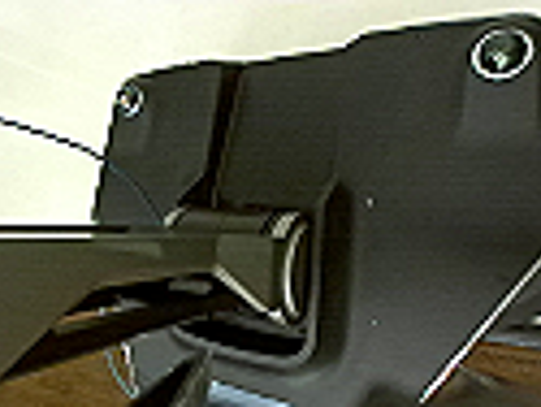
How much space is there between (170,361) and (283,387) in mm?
167

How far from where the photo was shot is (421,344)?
40.0 centimetres

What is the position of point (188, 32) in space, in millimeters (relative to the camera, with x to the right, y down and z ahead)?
(-203, -424, 967)

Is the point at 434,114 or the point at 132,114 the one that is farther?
the point at 132,114

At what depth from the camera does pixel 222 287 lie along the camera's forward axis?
0.35m

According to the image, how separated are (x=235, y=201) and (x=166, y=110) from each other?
0.643ft

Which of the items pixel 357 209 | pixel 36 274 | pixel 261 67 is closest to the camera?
pixel 36 274

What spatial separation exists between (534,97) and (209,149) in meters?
0.40

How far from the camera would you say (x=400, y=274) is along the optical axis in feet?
1.37

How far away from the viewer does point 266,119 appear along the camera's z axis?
0.58 metres

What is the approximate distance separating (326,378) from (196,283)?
19.2 centimetres

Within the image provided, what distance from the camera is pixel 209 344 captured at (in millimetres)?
482

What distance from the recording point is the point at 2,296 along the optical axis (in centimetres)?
17.9

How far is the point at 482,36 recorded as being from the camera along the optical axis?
418mm

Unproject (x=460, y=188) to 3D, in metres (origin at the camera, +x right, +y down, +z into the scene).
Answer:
(0.201, -0.016, 0.411)

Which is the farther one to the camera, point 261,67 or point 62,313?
point 261,67

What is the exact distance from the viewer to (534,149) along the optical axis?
0.39 m

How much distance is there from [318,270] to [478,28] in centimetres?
31.4

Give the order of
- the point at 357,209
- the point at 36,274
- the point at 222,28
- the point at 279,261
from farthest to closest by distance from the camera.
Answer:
the point at 222,28 > the point at 357,209 > the point at 279,261 > the point at 36,274

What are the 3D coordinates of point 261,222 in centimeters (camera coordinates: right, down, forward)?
(-0.9, 2.0, 40.7)

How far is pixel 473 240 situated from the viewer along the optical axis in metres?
0.40

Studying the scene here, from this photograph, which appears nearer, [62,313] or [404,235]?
[62,313]

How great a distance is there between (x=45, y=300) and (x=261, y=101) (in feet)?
1.50
